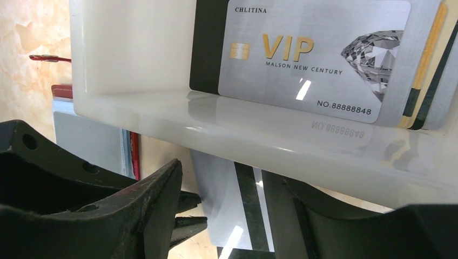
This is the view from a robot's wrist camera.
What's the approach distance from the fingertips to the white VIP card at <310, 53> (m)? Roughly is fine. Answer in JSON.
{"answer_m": 0.03}
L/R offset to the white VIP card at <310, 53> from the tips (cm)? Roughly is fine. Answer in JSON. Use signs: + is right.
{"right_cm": 5}
